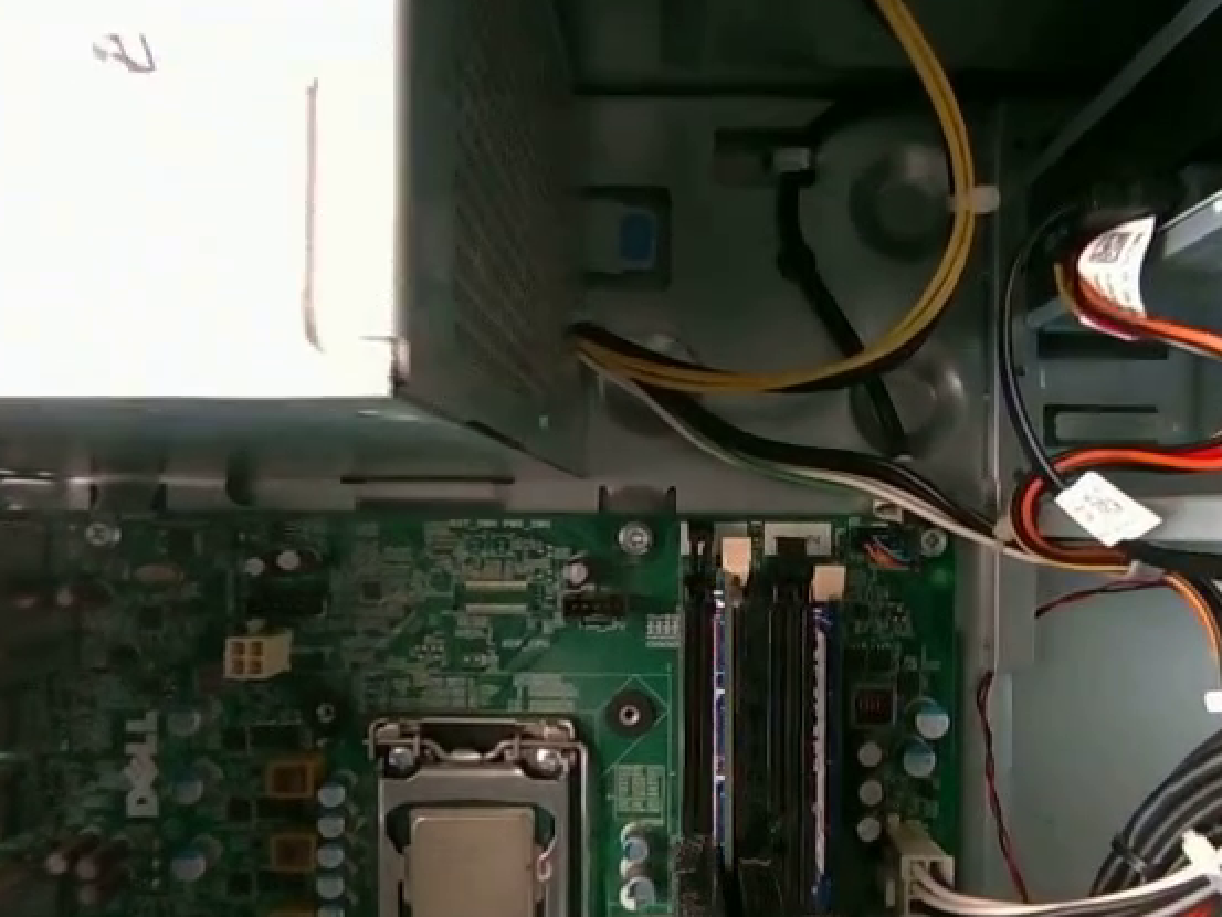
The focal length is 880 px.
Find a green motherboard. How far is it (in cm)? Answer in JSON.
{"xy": [345, 750], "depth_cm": 21.3}
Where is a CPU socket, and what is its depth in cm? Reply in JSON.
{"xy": [482, 796], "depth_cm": 21.0}
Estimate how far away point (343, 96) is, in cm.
7.3
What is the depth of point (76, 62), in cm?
7.3
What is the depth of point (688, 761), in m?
0.206
